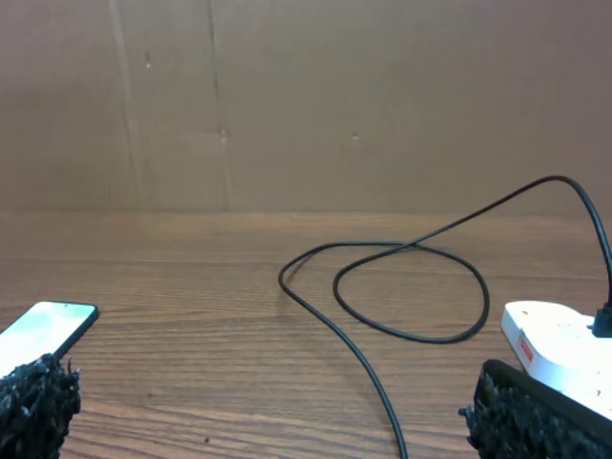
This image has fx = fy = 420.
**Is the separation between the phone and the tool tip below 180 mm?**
No

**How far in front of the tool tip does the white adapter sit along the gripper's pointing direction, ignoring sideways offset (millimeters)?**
About 135 mm

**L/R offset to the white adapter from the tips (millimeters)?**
204 mm to the right

